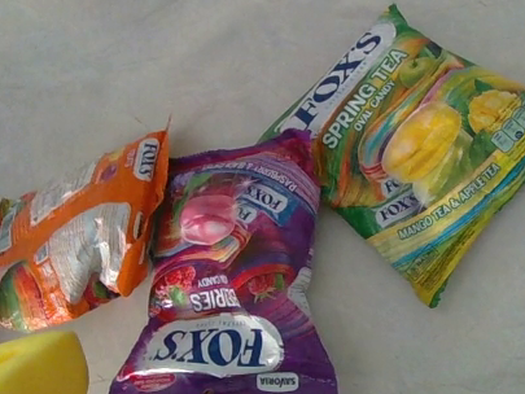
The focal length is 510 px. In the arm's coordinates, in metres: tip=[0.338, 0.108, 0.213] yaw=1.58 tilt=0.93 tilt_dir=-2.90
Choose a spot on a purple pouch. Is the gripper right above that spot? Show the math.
Purple pouch: at (224, 280)
Where the gripper would land: (450, 385)
Error right in the picture ≈ -0.114 m
Error up in the picture ≈ 0.054 m
Picture right, in the arm's axes = (cos(yaw), sin(yaw)) = (cos(1.58), sin(1.58)) = (-0.009, 1.000)
Picture up, in the arm's axes = (-sin(yaw), cos(yaw)) = (-1.000, -0.009)
Move = error right × picture right + error up × picture up = -0.114 × (-0.009, 1.000) + 0.054 × (-1.000, -0.009) = (-0.053, -0.114) m
New position = tip + move = (0.338, 0.108) + (-0.053, -0.114) = (0.285, -0.006) m
Length of the move = √((-0.053)² + (-0.114)²) = 0.126 m
Lined up (within 0.02 m)? 0.126 ≥ 0.02, so no
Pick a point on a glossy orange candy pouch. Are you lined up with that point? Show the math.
Glossy orange candy pouch: at (82, 235)
Where the gripper would land: (450, 385)
Error right in the picture ≈ -0.206 m
Error up in the picture ≈ 0.085 m
Picture right, in the arm's axes = (cos(yaw), sin(yaw)) = (cos(1.58), sin(1.58)) = (-0.009, 1.000)
Picture up, in the arm's axes = (-sin(yaw), cos(yaw)) = (-1.000, -0.009)
Move = error right × picture right + error up × picture up = -0.206 × (-0.009, 1.000) + 0.085 × (-1.000, -0.009) = (-0.083, -0.207) m
New position = tip + move = (0.338, 0.108) + (-0.083, -0.207) = (0.255, -0.099) m
Length of the move = √((-0.083)² + (-0.207)²) = 0.223 m
Lined up (within 0.02 m)? 0.223 ≥ 0.02, so no
